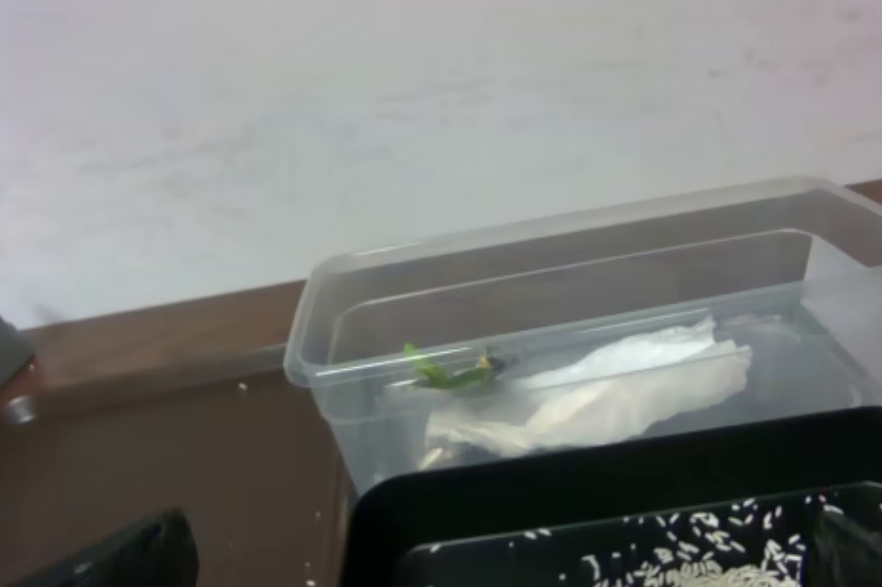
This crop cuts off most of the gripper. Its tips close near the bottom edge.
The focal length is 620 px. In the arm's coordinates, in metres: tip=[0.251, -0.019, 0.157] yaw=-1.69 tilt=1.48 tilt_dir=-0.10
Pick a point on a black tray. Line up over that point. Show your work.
Black tray: at (869, 456)
Going straight down, the gripper lands: below the picture
Error right in the picture ≈ 0.156 m
Error up in the picture ≈ 0.166 m
Picture right, in the arm's axes = (cos(yaw), sin(yaw)) = (cos(-1.69), sin(-1.69)) = (-0.119, -0.993)
Picture up, in the arm's axes = (-sin(yaw), cos(yaw)) = (0.993, -0.119)
Move = error right * picture right + error up * picture up = 0.156 * (-0.119, -0.993) + 0.166 * (0.993, -0.119) = (0.146, -0.175) m
Goal = tip + move = (0.251, -0.019) + (0.146, -0.175) = (0.397, -0.194) m
Distance to move = sqrt(0.146^2 + (-0.175)^2) = 0.228 m
Lined up already (within 0.02 m)? 0.228 >= 0.02, so no
